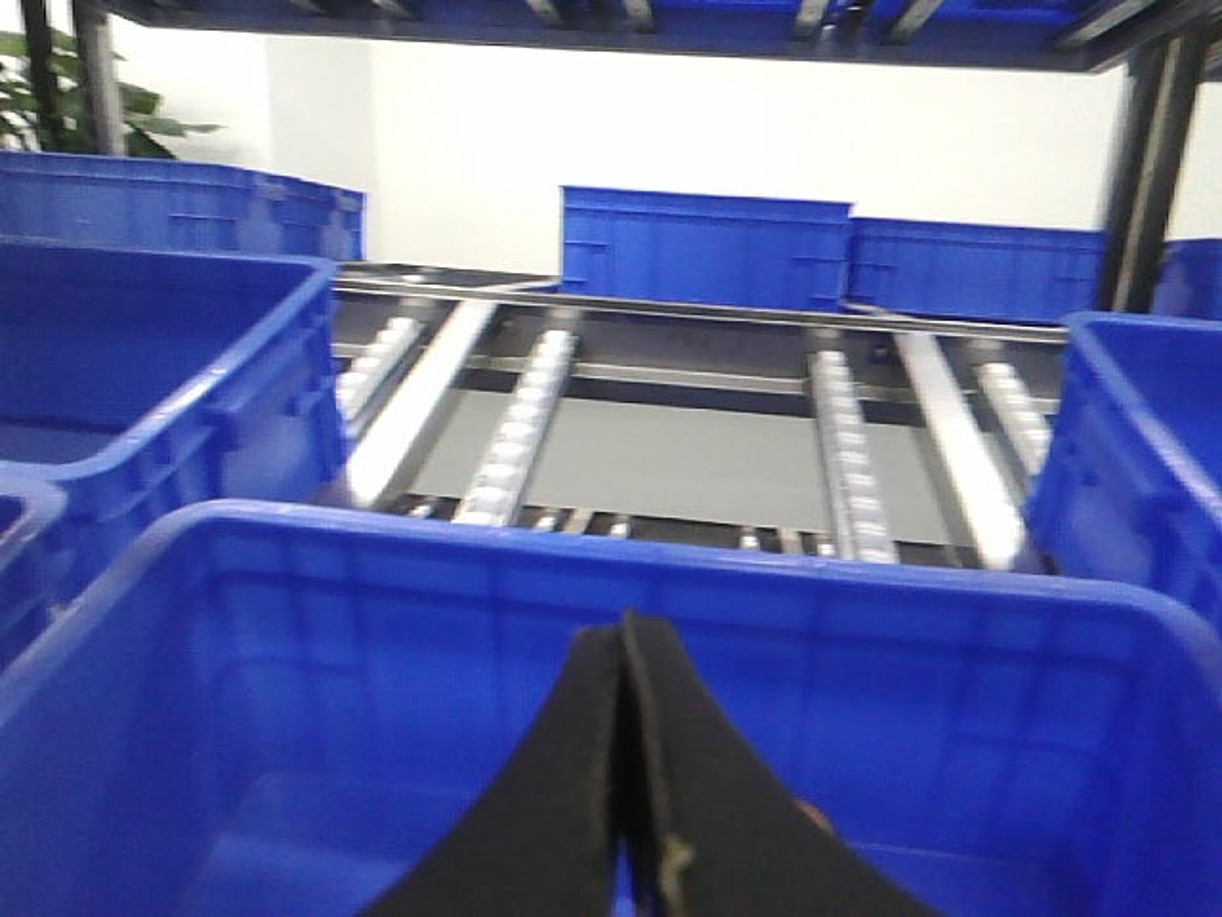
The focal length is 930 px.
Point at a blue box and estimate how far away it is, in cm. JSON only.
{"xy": [634, 243], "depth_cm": 125.6}
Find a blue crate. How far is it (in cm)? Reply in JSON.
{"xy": [264, 711], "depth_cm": 44.8}
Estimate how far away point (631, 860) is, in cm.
10.7
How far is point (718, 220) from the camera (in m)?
1.239
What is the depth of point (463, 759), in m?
0.450
